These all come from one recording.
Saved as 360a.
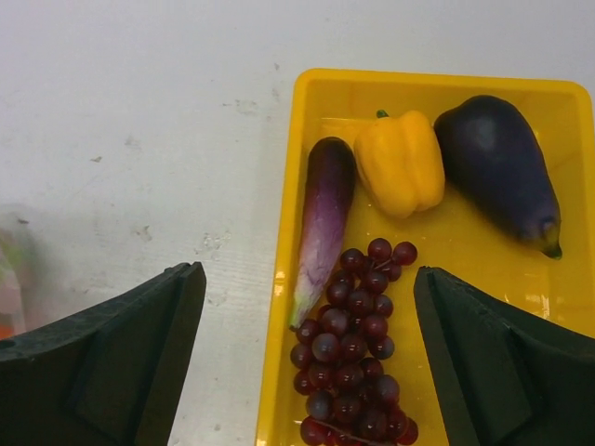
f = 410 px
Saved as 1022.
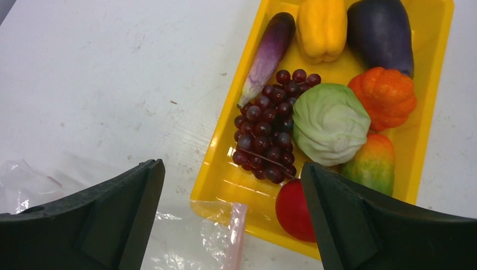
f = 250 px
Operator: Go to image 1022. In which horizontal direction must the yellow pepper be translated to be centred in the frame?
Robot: Left.
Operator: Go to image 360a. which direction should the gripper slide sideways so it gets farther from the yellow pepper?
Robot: Left.
